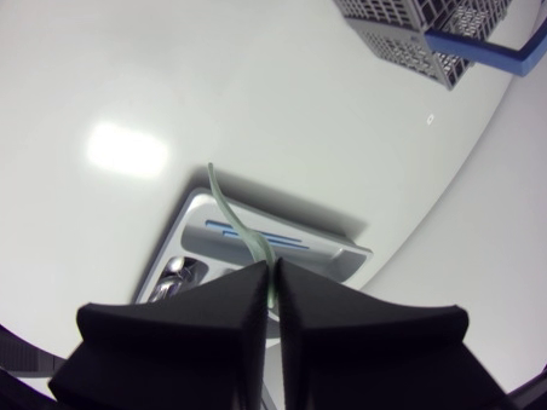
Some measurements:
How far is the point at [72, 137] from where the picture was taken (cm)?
21.3 cm
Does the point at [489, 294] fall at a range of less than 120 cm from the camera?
yes
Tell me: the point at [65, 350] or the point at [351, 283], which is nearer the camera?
the point at [65, 350]
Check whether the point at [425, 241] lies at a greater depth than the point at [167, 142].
yes
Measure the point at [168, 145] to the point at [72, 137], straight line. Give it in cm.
10.6 cm
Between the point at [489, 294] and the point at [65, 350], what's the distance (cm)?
95.1 cm
